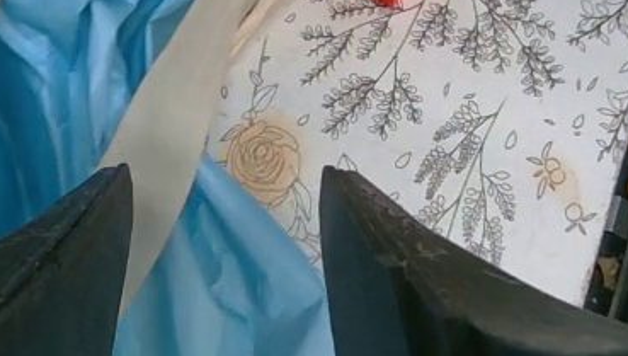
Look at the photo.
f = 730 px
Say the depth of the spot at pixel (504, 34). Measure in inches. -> around 10.3 inches
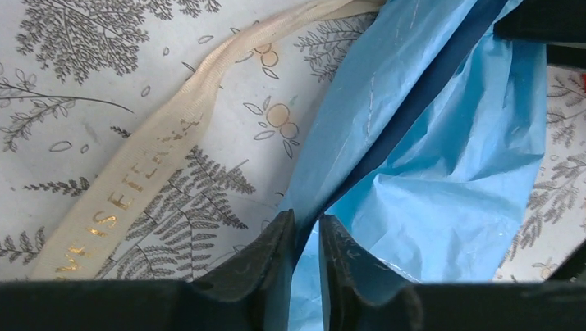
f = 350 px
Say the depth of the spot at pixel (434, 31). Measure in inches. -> around 5.3 inches
